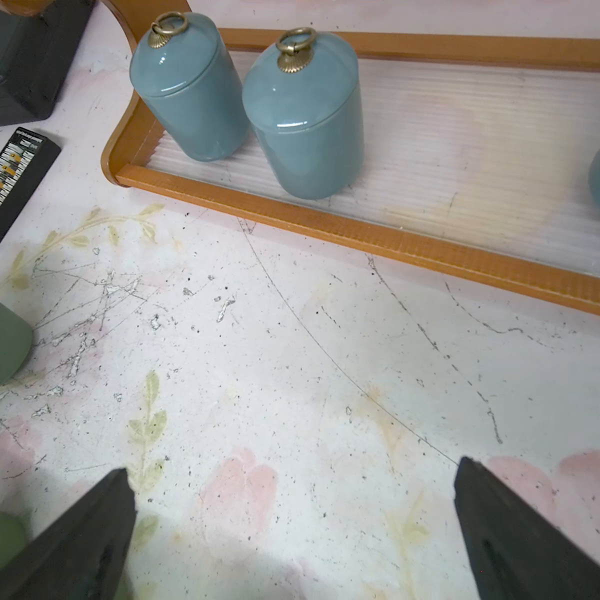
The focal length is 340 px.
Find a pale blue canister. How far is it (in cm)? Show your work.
Position in the image: (184, 78)
Endpoints: (148, 106), (233, 67)
Size in pixels = sqrt((233 - 148)**2 + (106 - 67)**2) = 94 px
Actual size ~ 7.1 cm
Depth = focal length * actual size / size in pixels = 340 * 7.1 / 94 = 25.7 cm
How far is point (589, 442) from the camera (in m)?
0.191
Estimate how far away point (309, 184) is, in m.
0.245
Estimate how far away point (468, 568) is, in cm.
18.9
